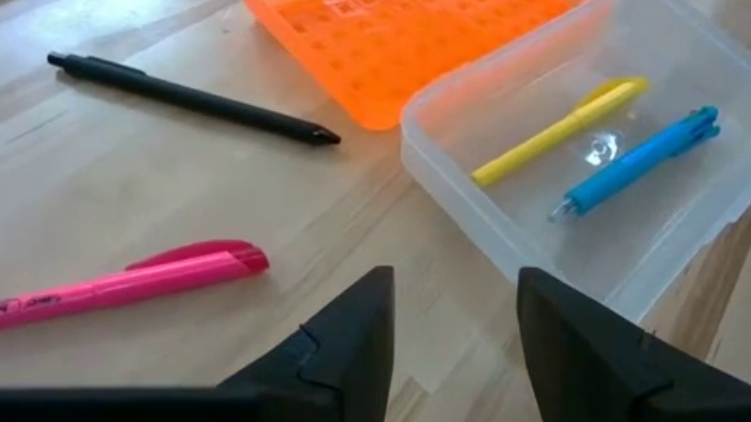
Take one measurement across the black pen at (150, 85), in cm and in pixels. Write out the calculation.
Physical size: about 14.5 cm
Edge pixels: (48, 56), (339, 140)
Size in pixels = sqrt((339 - 48)^2 + (140 - 56)^2) = 303 px
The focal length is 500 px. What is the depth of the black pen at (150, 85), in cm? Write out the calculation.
Distance = focal length * physical size / size in pixels = 500 * 14.5 / 303 = 23.9 cm
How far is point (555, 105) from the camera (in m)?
0.290
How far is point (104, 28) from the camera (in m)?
0.262
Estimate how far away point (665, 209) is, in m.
0.268
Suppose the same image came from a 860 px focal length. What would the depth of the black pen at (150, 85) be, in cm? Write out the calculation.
Distance = focal length * physical size / size in pixels = 860 * 14.5 / 303 = 41.2 cm
